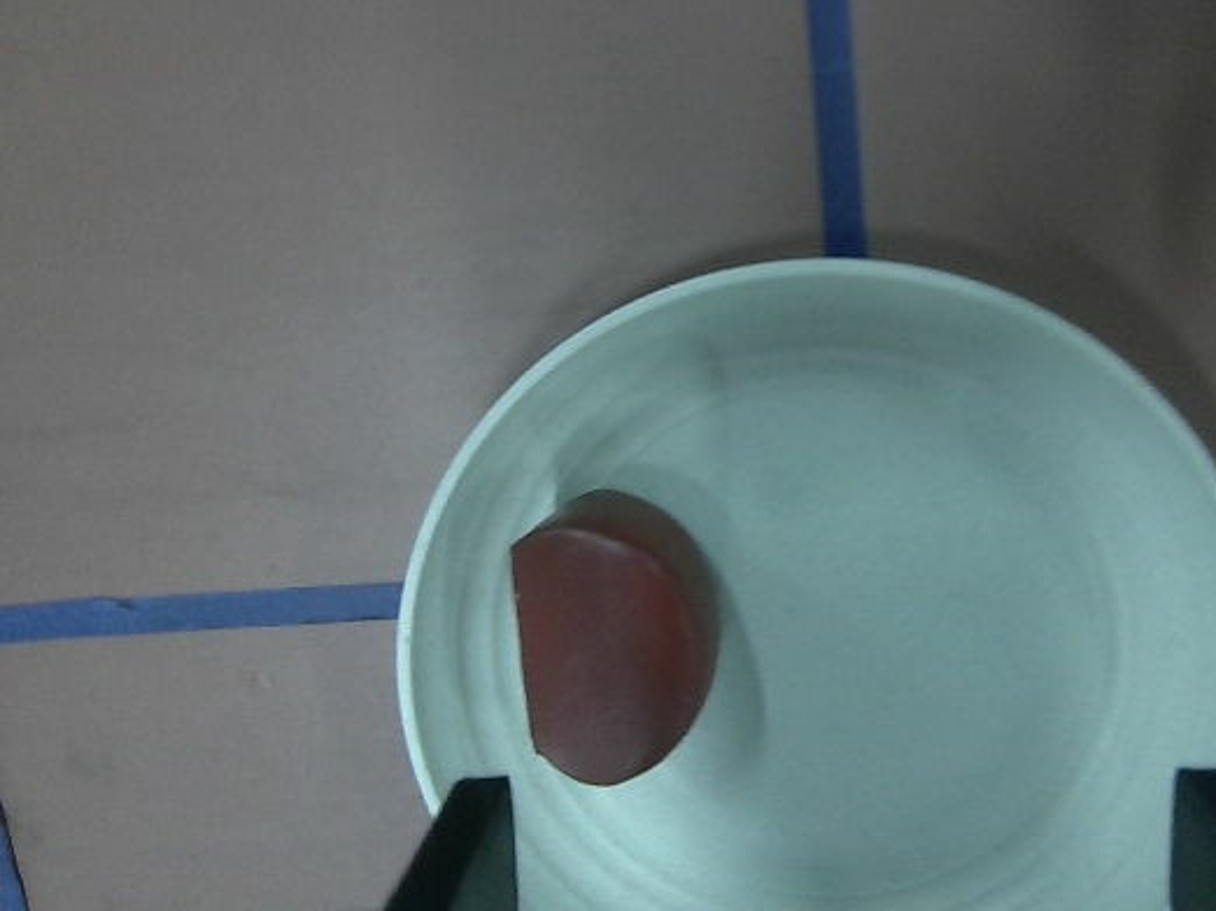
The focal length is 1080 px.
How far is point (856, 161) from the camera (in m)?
0.242
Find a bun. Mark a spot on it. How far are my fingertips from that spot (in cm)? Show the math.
Where the fingertips would meet: pixel (835, 798), depth: about 16.0 cm
Bun: pixel (611, 644), depth: about 22.4 cm
Ahead = object depth - fingertip depth = 22.4 - 16.0 = 6.4 cm
Right of the fingertips: about -4.2 cm
Down from the fingertips: about -0.9 cm
Distance = sqrt(ahead^2 + right^2 + down^2) = sqrt(6.4^2 + (-4.2)^2 + (-0.9)^2) = 7.7 cm
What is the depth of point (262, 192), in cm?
24.8
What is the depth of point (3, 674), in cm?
27.6
